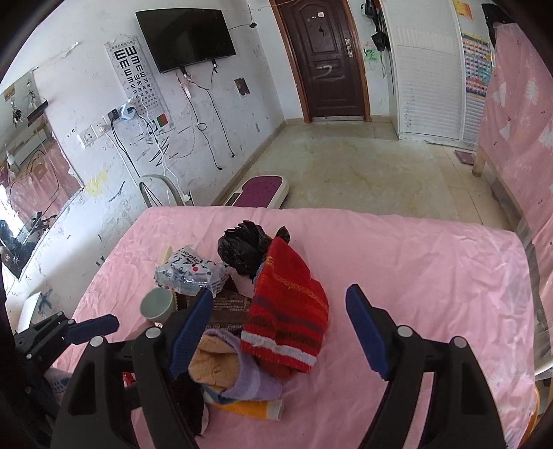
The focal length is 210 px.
Depth to point (285, 165), please.
Approximately 1.88m.

Which has more distance from the camera: point (290, 182) or point (384, 99)?
The more distant is point (384, 99).

Camera distance of point (239, 266)?
Roughly 0.19m.

Quick one: depth of point (340, 179)?
Depth: 1.54m.

